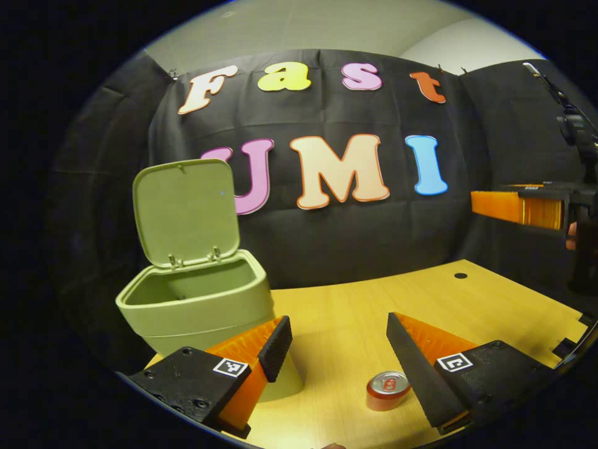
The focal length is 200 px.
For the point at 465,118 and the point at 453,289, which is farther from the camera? The point at 465,118.
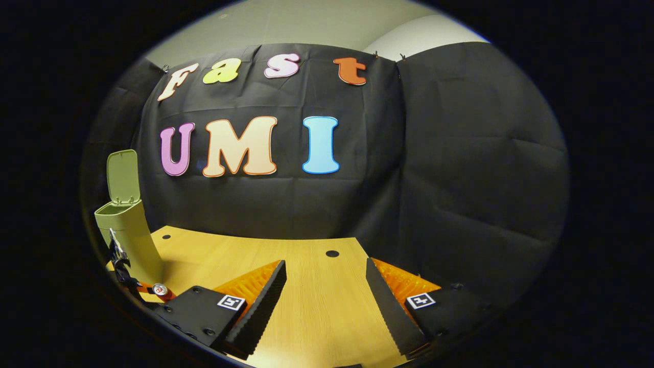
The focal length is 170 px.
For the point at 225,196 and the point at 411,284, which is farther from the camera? The point at 225,196.
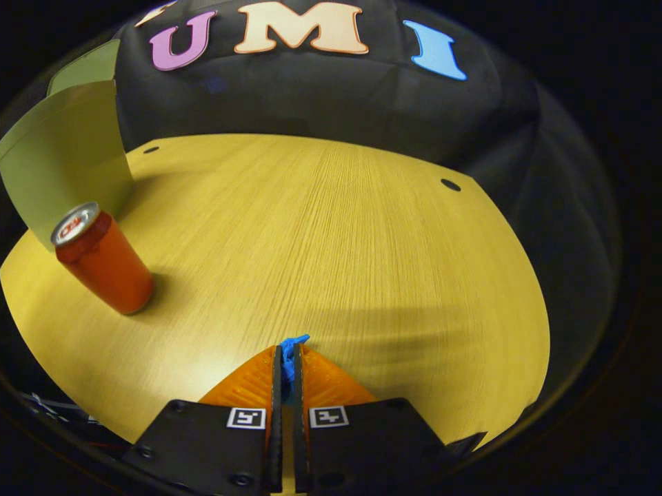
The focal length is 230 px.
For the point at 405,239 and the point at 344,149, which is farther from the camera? The point at 344,149.
